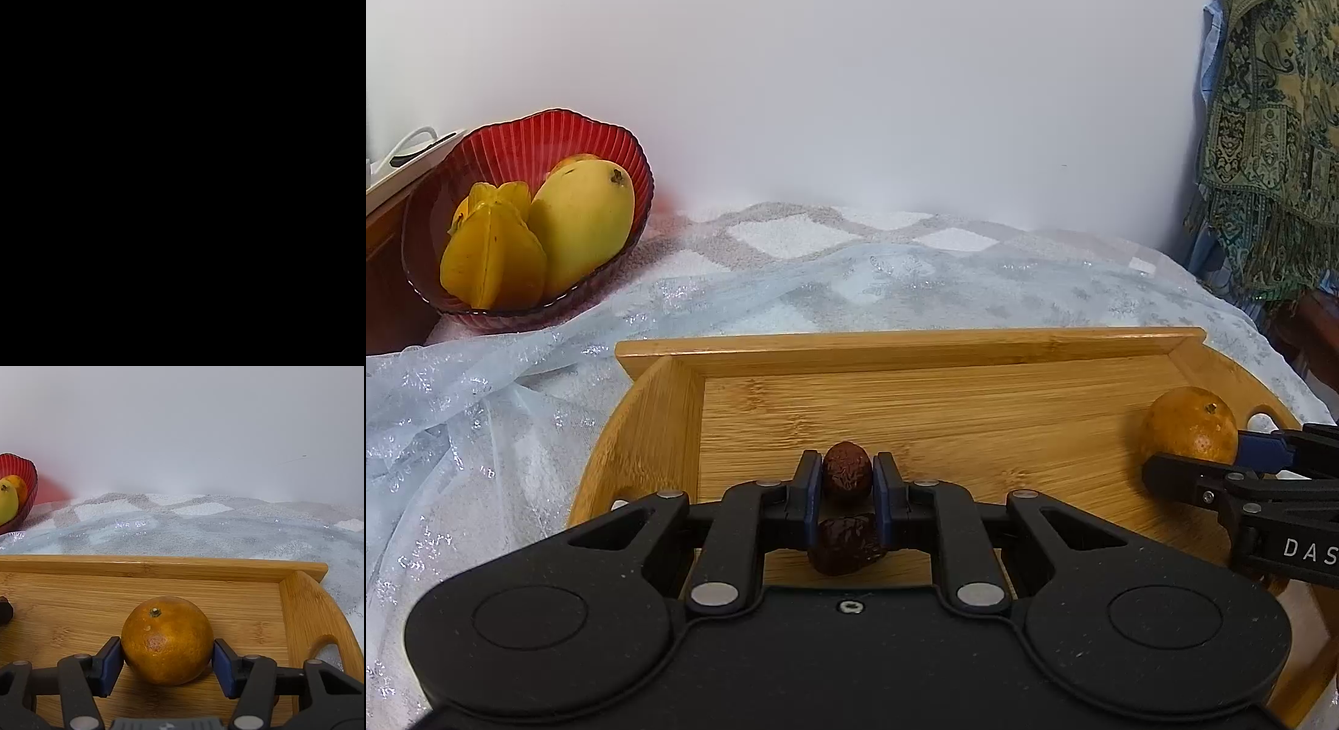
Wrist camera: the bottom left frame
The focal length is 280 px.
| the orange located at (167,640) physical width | 4.5 centimeters |
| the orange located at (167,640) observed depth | 12.4 centimeters |
